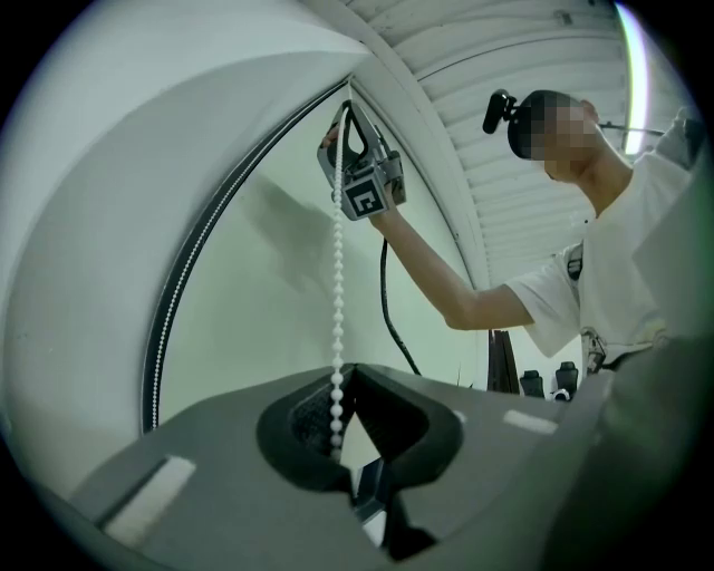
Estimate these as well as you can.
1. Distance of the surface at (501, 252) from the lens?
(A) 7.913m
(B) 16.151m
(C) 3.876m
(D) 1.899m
(D)
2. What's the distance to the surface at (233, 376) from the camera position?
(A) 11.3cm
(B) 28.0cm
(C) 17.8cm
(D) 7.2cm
(C)
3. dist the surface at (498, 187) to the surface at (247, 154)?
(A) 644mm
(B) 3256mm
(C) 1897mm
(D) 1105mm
(C)
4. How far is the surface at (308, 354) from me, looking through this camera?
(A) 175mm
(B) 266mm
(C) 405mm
(B)
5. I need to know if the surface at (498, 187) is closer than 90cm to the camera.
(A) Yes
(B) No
(B)
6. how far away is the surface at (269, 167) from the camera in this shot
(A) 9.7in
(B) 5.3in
(A)
